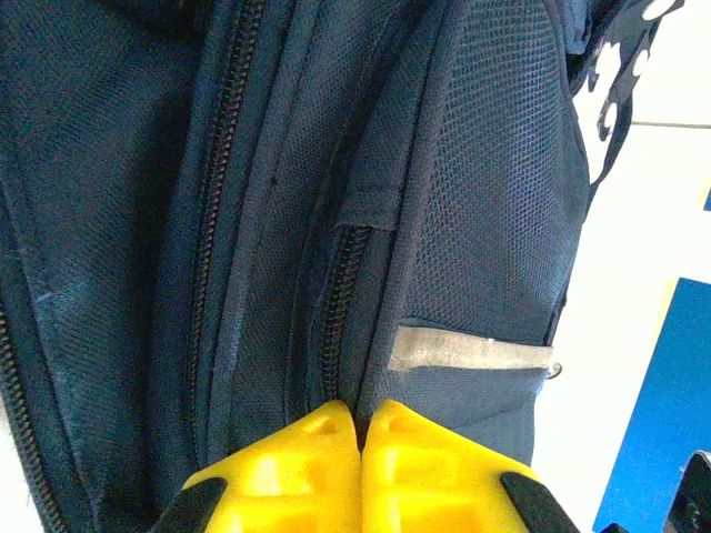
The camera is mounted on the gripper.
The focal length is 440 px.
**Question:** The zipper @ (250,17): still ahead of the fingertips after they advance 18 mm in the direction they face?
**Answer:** yes

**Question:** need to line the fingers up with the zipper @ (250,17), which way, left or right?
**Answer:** left

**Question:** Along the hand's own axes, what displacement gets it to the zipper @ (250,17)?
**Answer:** left by 23 mm, then up by 78 mm, then forward by 32 mm

